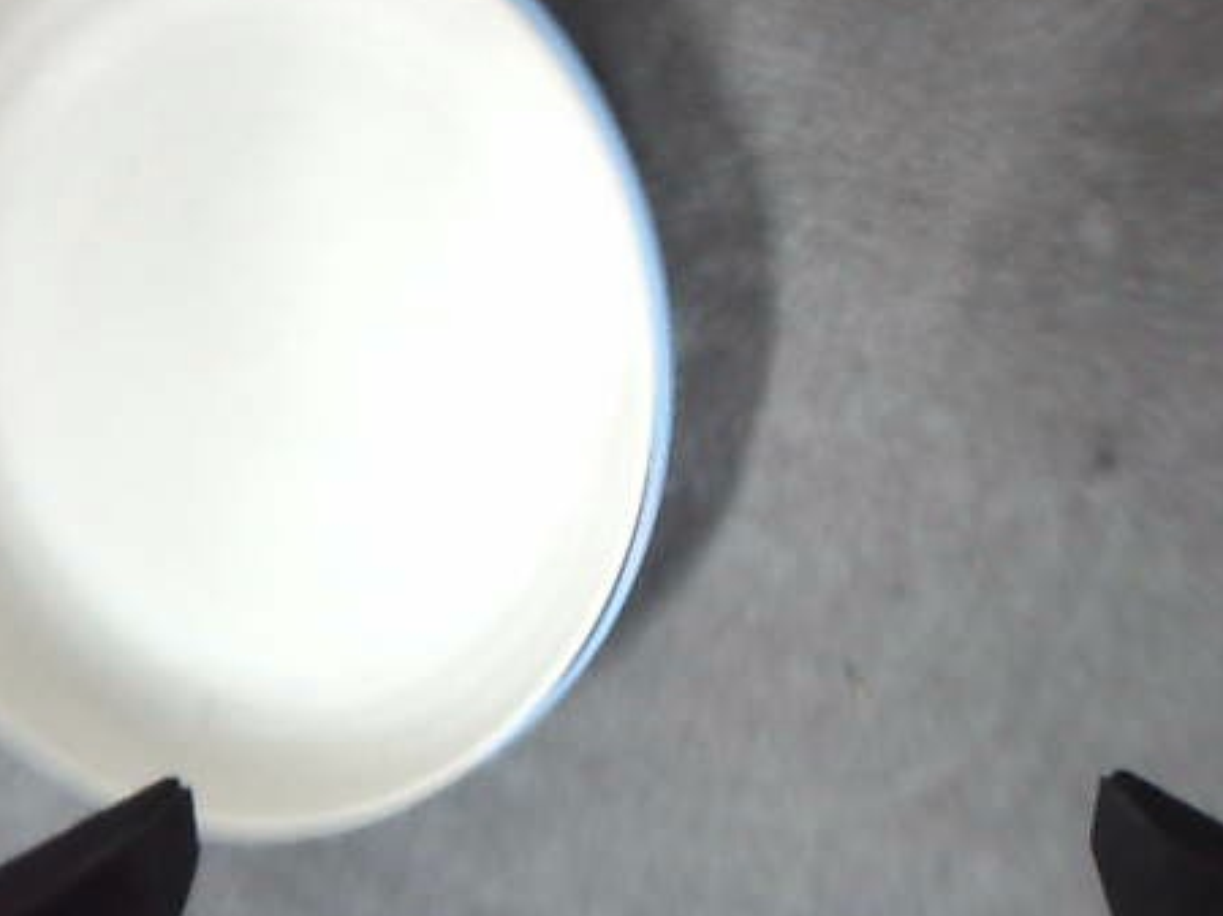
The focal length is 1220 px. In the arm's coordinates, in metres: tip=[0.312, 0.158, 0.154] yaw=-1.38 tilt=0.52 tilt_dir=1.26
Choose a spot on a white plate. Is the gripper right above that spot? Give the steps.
White plate: pixel (245, 362)
Going straight down, the gripper lands at: (942, 599)
Gap right in the picture ≈ -0.160 m
Gap up in the picture ≈ 0.042 m
Picture right, in the arm's axes = (cos(yaw), sin(yaw)) = (cos(-1.38), sin(-1.38)) = (0.190, -0.982)
Picture up, in the arm's axes = (-sin(yaw), cos(yaw)) = (0.982, 0.190)
Move = gap right × picture right + gap up × picture up = -0.160 × (0.190, -0.982) + 0.042 × (0.982, 0.190) = (0.011, 0.165) m
New position = tip + move = (0.312, 0.158) + (0.011, 0.165) = (0.323, 0.323) m
Distance to move = √(0.011² + 0.165²) = 0.165 m
Lined up (within 0.02 m)? 0.165 ≥ 0.02, so no
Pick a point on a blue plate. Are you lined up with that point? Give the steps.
Blue plate: pixel (650, 455)
Going straight down, the gripper lands at: (942, 599)
Gap right in the picture ≈ -0.055 m
Gap up in the picture ≈ 0.027 m
Picture right, in the arm's axes = (cos(yaw), sin(yaw)) = (cos(-1.38), sin(-1.38)) = (0.190, -0.982)
Picture up, in the arm's axes = (-sin(yaw), cos(yaw)) = (0.982, 0.190)
Move = gap right × picture right + gap up × picture up = -0.055 × (0.190, -0.982) + 0.027 × (0.982, 0.190) = (0.016, 0.059) m
New position = tip + move = (0.312, 0.158) + (0.016, 0.059) = (0.328, 0.217) m
Distance to move = √(0.016² + 0.059²) = 0.061 m
Lined up (within 0.02 m)? 0.061 ≥ 0.02, so no
